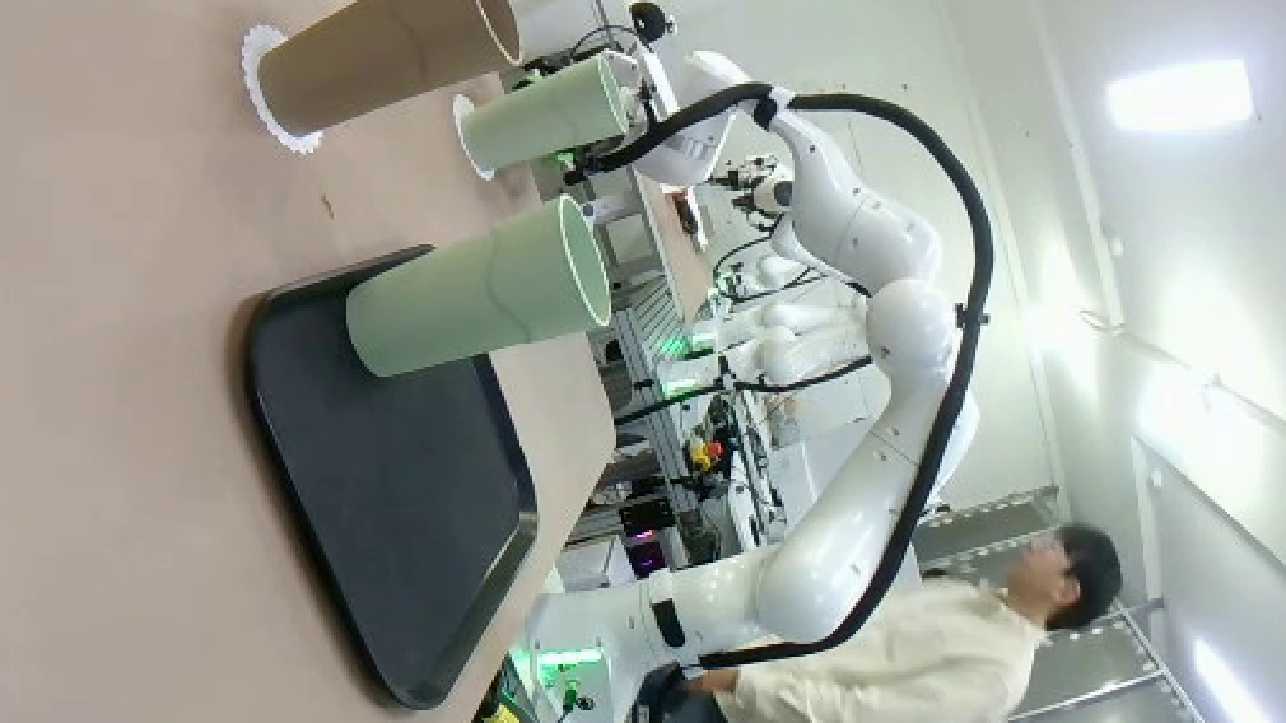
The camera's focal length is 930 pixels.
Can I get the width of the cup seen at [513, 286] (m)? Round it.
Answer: 0.07 m
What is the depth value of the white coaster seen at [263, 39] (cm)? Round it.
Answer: 53 cm
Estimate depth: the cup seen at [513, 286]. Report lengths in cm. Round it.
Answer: 54 cm
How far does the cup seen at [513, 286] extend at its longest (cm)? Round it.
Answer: 17 cm
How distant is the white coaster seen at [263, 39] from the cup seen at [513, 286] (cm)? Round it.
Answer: 25 cm
